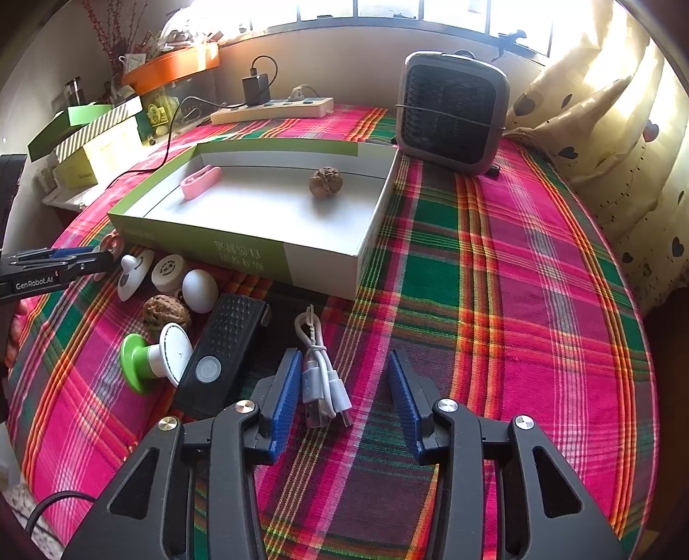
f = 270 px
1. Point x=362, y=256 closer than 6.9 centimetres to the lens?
no
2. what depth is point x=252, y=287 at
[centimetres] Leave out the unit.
15.7
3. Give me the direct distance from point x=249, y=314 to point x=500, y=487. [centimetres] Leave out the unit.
12.4
